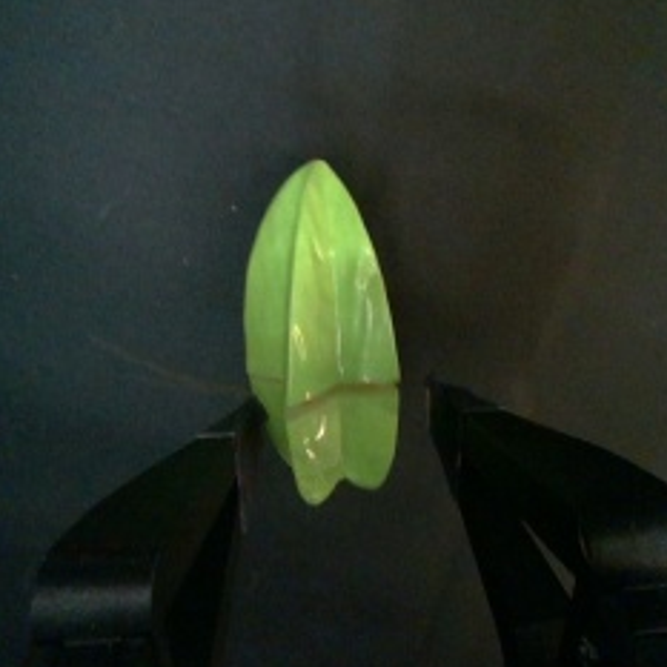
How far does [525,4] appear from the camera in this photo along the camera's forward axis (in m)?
0.118

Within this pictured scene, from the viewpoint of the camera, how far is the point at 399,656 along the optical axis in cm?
20.2

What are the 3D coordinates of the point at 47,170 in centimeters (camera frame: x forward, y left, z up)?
(13.2, 8.4, 3.6)

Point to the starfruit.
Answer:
(319,316)

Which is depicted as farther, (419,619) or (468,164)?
(419,619)

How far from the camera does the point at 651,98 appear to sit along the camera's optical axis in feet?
0.413

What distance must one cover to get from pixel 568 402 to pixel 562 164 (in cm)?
6.6

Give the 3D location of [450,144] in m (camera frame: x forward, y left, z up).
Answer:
(0.130, -0.034, 0.041)

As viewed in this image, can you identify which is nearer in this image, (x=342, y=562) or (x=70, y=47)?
(x=70, y=47)

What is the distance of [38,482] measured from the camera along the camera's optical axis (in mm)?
169

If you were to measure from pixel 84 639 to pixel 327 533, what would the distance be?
0.390ft

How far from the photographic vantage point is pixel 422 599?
191 mm

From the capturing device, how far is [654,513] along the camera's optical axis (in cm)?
7.2

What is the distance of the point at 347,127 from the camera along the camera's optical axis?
0.128m

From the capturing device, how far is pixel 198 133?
5.06 inches

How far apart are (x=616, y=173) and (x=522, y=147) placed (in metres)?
0.030

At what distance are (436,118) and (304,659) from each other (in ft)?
0.587
